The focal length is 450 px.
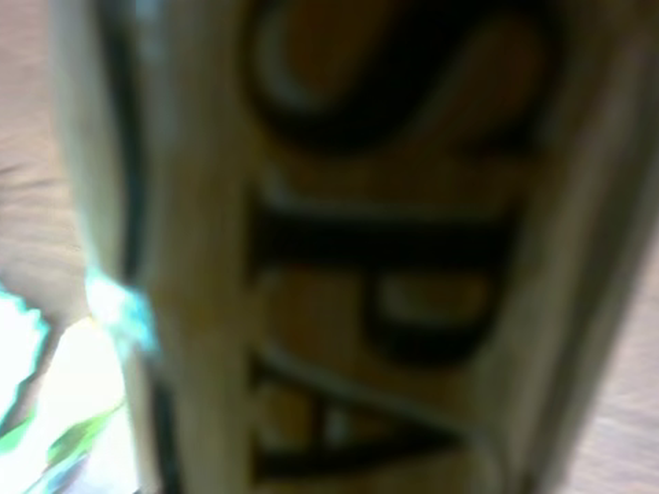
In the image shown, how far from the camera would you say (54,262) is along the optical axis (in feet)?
1.115

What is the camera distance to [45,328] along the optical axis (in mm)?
330

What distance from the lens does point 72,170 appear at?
34.4 cm

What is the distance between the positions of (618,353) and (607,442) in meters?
0.063

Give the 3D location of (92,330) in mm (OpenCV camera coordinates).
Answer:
(-179, 63, 326)

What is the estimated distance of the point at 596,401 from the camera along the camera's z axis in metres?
0.328

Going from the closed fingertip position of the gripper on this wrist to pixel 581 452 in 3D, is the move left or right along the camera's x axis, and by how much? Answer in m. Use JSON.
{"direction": "right", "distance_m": 0.182}

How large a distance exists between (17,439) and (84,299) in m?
0.108

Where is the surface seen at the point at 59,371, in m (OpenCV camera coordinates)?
(-0.202, 0.093, 0.322)

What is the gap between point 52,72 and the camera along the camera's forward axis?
0.367m

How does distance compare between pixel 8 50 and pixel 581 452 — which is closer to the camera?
pixel 581 452

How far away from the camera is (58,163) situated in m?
0.356

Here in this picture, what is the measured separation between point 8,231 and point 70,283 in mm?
70

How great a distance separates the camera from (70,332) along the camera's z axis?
328 mm

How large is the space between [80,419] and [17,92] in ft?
0.919

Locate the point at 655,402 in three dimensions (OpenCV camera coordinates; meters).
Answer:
(0.233, 0.112, 0.329)

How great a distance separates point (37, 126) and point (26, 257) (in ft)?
0.370

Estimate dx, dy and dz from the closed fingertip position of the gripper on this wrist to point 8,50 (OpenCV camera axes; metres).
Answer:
(-0.280, -0.210, 0.283)

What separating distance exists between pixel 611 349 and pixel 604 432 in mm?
59

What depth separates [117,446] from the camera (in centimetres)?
30.7

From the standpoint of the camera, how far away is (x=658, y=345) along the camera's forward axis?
33.7 cm
